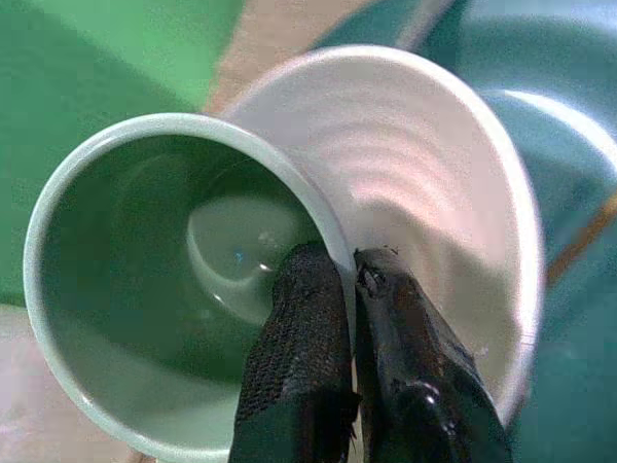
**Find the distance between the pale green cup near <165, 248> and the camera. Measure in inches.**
about 5.2 in

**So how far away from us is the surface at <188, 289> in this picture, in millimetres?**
about 138 mm

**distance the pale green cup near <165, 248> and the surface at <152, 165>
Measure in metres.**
about 0.030 m

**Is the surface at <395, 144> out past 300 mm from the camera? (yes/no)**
no

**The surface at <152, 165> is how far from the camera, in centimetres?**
about 11.4 cm

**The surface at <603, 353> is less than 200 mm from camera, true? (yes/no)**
yes

